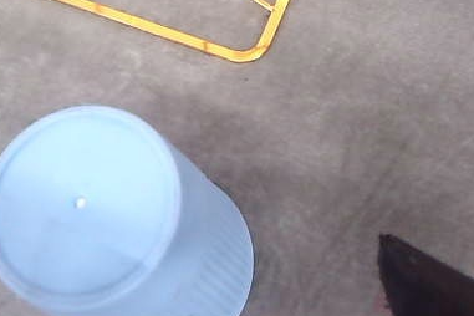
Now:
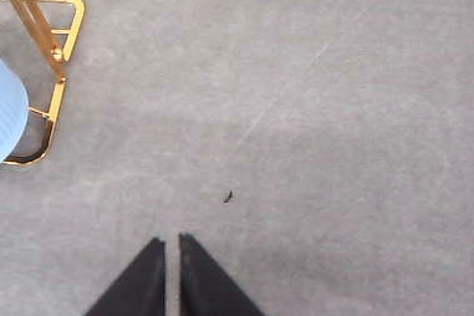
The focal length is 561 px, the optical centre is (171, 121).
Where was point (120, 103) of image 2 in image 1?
[368, 10]
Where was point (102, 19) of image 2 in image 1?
out of view
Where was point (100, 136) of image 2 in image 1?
[336, 45]
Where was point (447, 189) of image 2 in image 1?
out of view
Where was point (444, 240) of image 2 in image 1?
out of view
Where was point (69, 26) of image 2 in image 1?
out of view
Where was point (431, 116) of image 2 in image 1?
out of view
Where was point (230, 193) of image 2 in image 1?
out of view
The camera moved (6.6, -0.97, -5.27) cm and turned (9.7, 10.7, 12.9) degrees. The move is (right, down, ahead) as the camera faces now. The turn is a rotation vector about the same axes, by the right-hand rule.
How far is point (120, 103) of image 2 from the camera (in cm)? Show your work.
In image 1: (368, 10)
Lens distortion: small
With the camera's turn undone = (368, 10) rotated by (-9.7, -10.7, -12.9) degrees = (237, 81)
Disparity in x = 237 - 120 = 117 px
Pixels from centre = 237 - 171 = 66 px
Depth = (focal length · move right - pixels from centre · move ahead) / disparity = (561 · 6.6 - 66 · (-5.27)) / 117 = (3702.6 - (-347.82)) / 117 = 4050.42 / 117 = 34.6 cm
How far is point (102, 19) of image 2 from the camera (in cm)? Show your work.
In image 1: out of view, so can't triangulate
Depth ≈ 38.3 cm
